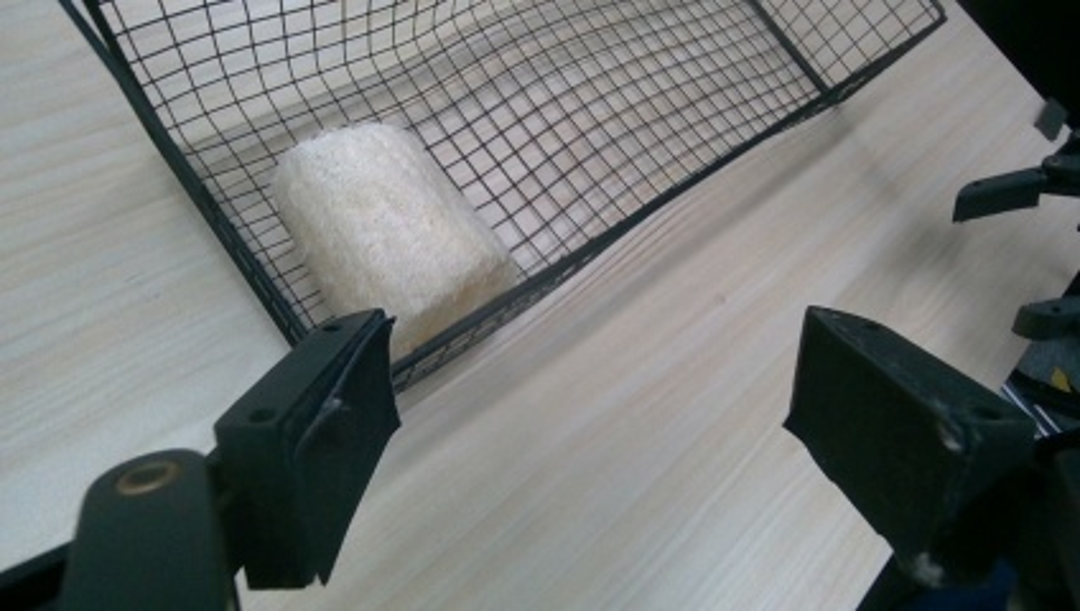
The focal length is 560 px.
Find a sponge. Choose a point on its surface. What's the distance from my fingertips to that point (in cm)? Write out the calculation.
Where the fingertips would meet: at (587, 342), depth ~ 11.4 cm
Sponge: at (383, 240), depth ~ 17.6 cm
Ahead = object depth - fingertip depth = 17.6 - 11.4 = 6.2 cm
Right of the fingertips ~ -6.0 cm
Down from the fingertips ~ -2.8 cm
Total distance = sqrt(ahead**2 + right**2 + down**2) = sqrt(6.2**2 + (-6.0)**2 + (-2.8)**2) = 9.1 cm
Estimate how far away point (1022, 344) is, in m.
0.353
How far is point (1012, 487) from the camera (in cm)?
6.3
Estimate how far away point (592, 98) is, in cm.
30.5
